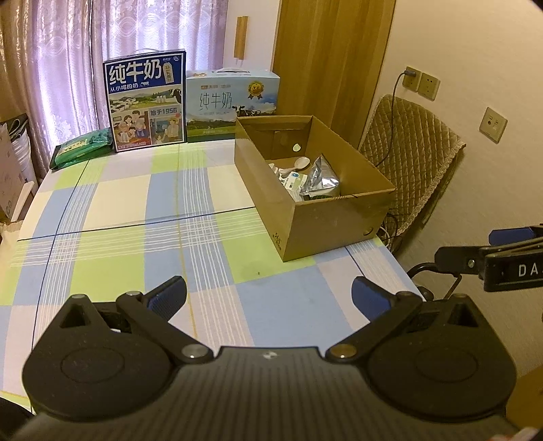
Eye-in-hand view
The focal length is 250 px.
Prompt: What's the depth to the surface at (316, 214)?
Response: Estimated at 38 centimeters.

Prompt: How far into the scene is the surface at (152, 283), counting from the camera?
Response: It's roughly 37 centimeters from the lens.

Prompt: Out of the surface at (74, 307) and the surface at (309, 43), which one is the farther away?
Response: the surface at (309, 43)

